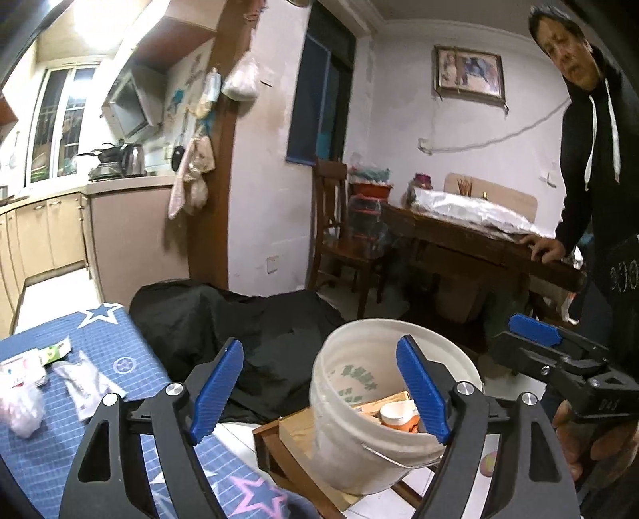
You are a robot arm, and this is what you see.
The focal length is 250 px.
How far away does the surface at (173, 238) sit from the point where this was shot?
Answer: 1066mm
I'm trying to tell which is farther from the camera, the white bucket near (348, 459) or the surface at (355, 127).
Answer: the surface at (355, 127)
At what distance from the camera does the surface at (347, 195) appear?
Answer: 1792mm
Of the surface at (165, 343) and the surface at (424, 330), which one is farther from the camera?
Answer: the surface at (165, 343)
Can you tell how far the surface at (415, 454) is from the camera?
Answer: 200mm
How far apart, point to point, are the white bucket near (348, 459) and the surface at (173, 238)?
Answer: 1188mm
Distance of the surface at (355, 127) relative to the surface at (424, 330)?
Answer: 1876mm
How far is the surface at (312, 205) from me, looking through this camera?
Answer: 1500mm
